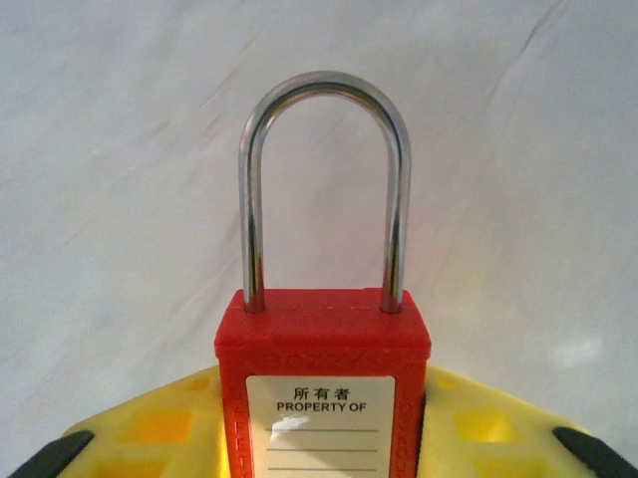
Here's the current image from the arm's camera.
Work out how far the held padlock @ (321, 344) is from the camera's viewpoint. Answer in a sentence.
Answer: The image puts the held padlock @ (321, 344) at a depth of 6.8 cm.
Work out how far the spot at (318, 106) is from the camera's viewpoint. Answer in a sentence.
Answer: The image puts the spot at (318, 106) at a depth of 10.1 cm.
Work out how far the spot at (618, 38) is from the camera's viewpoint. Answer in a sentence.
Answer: The image puts the spot at (618, 38) at a depth of 8.1 cm.
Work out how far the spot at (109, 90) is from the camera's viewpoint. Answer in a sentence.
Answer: The image puts the spot at (109, 90) at a depth of 11.4 cm.
